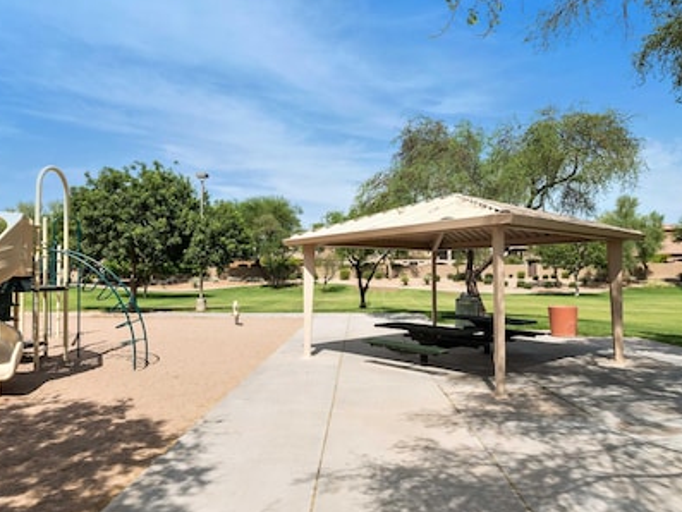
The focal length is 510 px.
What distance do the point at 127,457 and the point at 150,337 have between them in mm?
11889

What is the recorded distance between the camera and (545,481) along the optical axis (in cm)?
463

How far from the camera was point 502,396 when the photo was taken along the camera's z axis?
795 centimetres

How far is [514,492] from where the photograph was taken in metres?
4.39

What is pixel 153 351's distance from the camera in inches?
525

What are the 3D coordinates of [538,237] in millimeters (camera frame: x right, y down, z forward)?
(4654, -397, 12530)

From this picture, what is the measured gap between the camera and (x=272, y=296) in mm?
43660

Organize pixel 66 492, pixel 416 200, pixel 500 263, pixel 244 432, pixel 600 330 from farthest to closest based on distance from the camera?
pixel 416 200, pixel 600 330, pixel 500 263, pixel 244 432, pixel 66 492

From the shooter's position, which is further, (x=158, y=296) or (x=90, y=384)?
(x=158, y=296)

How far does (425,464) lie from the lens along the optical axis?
16.5ft

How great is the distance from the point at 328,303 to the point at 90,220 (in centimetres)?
1615

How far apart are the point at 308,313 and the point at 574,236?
6066mm

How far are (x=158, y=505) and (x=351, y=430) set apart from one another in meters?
2.71

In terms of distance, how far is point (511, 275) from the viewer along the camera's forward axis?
209 ft

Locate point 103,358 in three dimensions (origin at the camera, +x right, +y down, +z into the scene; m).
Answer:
(-5.97, 2.58, 12.24)

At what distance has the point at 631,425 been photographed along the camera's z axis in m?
6.51

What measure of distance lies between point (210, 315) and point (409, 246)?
522 inches

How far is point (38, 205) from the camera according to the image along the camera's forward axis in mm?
10315

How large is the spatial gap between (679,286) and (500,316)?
63.6m

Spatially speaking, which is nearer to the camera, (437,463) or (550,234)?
(437,463)

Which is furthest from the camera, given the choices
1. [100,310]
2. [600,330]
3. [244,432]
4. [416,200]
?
[100,310]

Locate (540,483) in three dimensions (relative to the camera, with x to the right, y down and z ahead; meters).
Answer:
(1.77, 2.05, 4.59)

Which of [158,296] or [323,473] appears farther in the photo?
[158,296]
